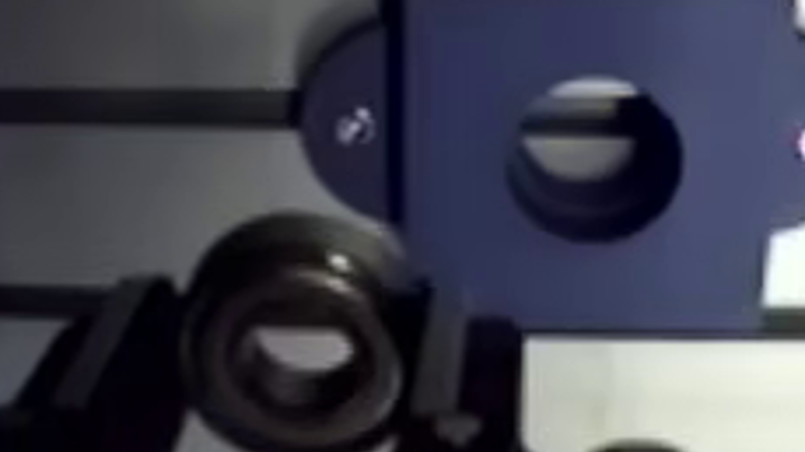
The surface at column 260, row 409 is 12 cm above the table.
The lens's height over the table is 27 cm.
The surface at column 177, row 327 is 12 cm above the table.
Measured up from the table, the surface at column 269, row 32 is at 0 cm.
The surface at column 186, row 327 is 12 cm above the table.
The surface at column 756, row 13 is 2 cm above the table.
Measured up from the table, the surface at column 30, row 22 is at 0 cm.
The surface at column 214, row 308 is 12 cm above the table.
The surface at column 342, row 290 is 12 cm above the table.
